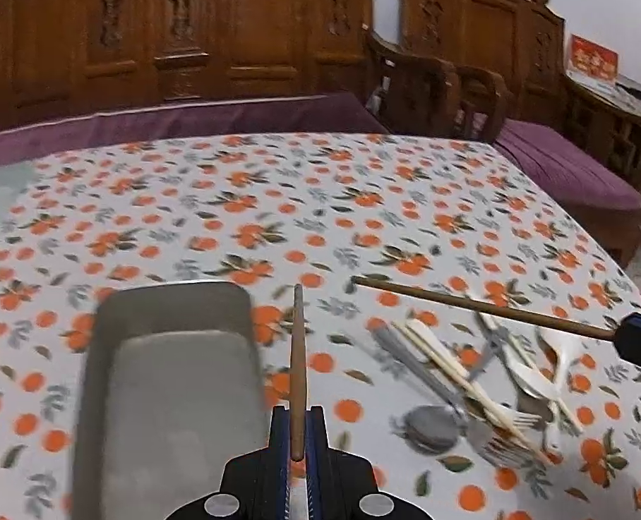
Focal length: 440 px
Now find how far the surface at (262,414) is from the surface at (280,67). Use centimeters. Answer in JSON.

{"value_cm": 119.6}

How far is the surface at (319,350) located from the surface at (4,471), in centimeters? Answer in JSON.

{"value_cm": 27.2}

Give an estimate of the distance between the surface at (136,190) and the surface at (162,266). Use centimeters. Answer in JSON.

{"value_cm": 17.8}

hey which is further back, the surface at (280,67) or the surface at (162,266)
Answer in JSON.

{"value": "surface at (280,67)"}

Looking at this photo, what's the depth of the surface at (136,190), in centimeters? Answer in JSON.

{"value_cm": 54.1}

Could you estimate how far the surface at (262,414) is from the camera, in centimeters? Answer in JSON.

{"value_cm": 29.4}

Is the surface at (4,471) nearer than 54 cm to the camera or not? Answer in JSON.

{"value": true}

